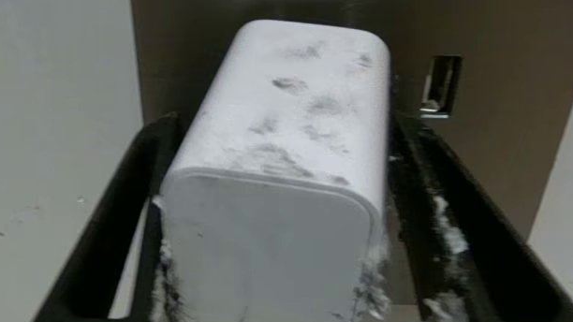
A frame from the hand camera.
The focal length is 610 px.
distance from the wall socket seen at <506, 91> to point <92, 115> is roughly 88 millimetres
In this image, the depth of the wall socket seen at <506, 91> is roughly 127 millimetres.
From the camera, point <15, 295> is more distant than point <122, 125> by 24 millimetres.
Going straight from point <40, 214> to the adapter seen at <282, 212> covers 85 millimetres.
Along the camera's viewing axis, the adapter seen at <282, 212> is 89 millimetres out.
